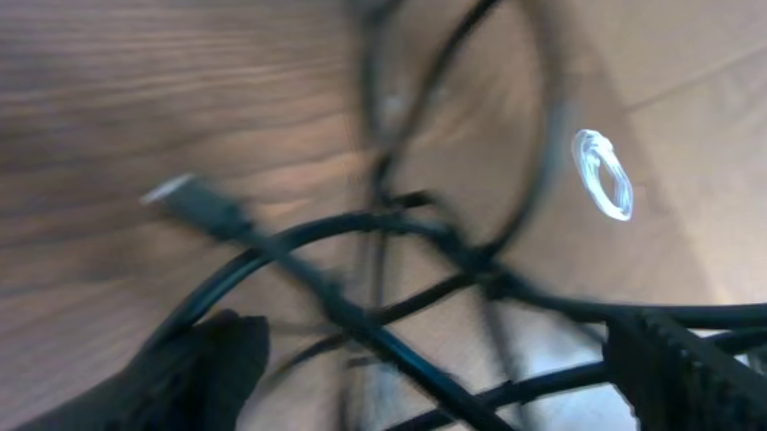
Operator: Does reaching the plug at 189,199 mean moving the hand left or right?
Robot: Left
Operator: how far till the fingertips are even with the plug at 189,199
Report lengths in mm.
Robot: 128 millimeters
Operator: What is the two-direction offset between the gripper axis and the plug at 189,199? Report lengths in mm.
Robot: Left 121 millimeters / down 41 millimeters
